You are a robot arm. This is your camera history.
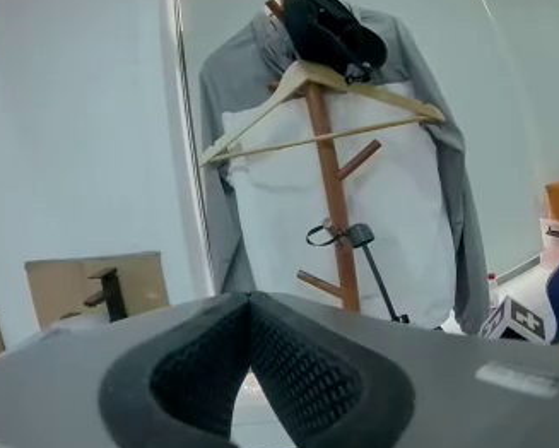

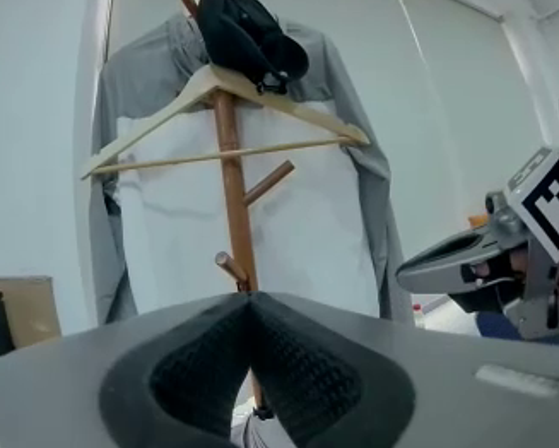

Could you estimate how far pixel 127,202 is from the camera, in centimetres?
Pixel 127,202 sits about 35.8 cm away.

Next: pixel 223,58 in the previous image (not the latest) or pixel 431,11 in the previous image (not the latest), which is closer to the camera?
Pixel 223,58 in the previous image (not the latest), it seems.

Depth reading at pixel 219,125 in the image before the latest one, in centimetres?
I'd say 46.6 cm.

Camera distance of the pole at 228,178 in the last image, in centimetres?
36.8 cm.

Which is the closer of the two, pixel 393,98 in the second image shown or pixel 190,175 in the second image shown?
Going with pixel 190,175 in the second image shown.

